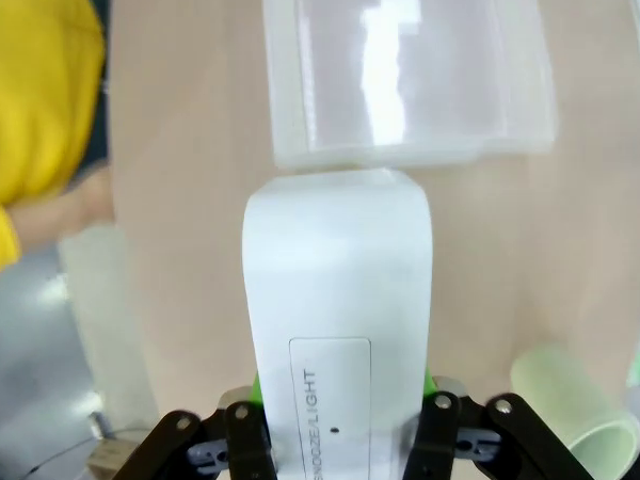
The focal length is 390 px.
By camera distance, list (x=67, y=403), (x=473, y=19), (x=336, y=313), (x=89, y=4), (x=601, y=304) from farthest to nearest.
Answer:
(x=67, y=403), (x=89, y=4), (x=601, y=304), (x=473, y=19), (x=336, y=313)

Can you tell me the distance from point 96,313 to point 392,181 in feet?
5.47

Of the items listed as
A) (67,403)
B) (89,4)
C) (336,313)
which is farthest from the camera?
(67,403)

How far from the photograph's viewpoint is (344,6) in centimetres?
32.5

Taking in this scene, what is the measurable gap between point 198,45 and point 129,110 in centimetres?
10.8

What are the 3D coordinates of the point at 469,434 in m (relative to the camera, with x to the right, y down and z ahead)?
(0.042, 0.054, 0.093)

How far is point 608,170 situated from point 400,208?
0.36m

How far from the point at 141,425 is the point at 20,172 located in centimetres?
156.8

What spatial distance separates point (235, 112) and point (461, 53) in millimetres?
225

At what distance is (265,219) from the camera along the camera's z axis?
90 millimetres

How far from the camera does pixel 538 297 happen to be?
1.140 ft

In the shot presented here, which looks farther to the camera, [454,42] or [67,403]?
[67,403]

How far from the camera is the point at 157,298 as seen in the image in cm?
41.6

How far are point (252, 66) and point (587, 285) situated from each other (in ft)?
1.34

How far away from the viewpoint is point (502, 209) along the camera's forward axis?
33.8 centimetres

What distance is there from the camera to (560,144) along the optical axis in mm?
316

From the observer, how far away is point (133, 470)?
7.6 centimetres

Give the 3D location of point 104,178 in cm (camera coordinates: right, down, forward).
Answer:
(-27.0, -7.8, 42.9)

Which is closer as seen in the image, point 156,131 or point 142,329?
point 156,131

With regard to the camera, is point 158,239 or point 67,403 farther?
point 67,403

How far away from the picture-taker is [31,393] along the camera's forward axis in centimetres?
161.4

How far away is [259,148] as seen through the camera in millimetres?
366

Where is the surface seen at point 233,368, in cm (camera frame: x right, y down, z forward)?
(-9.9, 14.6, 41.7)
